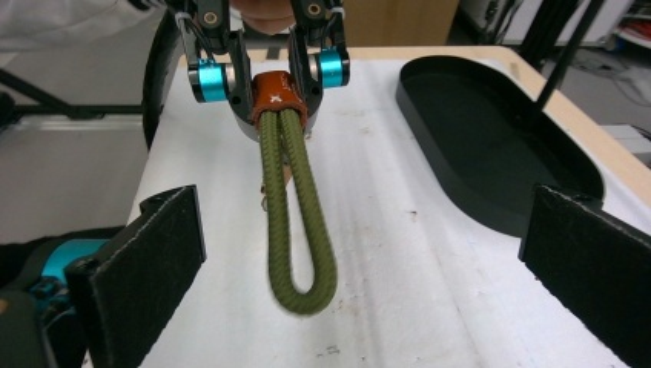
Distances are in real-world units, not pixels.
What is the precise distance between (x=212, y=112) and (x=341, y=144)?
0.546 feet

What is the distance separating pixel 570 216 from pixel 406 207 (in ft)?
0.814

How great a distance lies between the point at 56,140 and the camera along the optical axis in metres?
1.331

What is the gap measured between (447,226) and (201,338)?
0.731ft

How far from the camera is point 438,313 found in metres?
0.248

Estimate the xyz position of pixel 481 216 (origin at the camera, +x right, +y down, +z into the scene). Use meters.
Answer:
(0.143, 0.029, 0.304)

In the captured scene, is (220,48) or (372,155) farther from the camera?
(372,155)

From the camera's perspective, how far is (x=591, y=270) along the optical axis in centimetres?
6.8

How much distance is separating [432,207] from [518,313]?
0.112 m

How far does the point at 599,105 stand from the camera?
5.606ft

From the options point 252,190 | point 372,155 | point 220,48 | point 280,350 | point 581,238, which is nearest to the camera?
point 581,238

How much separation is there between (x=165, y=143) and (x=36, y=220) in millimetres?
1045

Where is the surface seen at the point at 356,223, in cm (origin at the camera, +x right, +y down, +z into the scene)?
(2.9, 3.5, 30.4)

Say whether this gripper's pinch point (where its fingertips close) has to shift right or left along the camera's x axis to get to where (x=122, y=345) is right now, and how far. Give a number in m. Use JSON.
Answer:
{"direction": "left", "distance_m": 0.045}

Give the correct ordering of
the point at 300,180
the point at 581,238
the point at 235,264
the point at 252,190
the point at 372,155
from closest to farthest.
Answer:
1. the point at 581,238
2. the point at 300,180
3. the point at 235,264
4. the point at 252,190
5. the point at 372,155

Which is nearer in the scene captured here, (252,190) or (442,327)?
(442,327)

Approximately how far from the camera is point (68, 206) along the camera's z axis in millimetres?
1114

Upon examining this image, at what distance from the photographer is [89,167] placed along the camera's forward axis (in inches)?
48.73

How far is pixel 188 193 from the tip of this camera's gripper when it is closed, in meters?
0.052

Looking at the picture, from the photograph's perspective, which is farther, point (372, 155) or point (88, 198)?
point (88, 198)

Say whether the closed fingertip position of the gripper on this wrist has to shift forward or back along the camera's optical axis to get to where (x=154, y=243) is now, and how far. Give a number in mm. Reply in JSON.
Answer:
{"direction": "back", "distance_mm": 43}

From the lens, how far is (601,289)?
67 mm

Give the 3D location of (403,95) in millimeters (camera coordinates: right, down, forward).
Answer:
(98, -112, 417)

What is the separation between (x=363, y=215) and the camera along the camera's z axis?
0.310 meters

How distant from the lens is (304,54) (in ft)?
0.451

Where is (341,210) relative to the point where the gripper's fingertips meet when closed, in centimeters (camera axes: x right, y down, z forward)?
(0.7, 1.6, 20.0)

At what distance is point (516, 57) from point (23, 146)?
1685mm
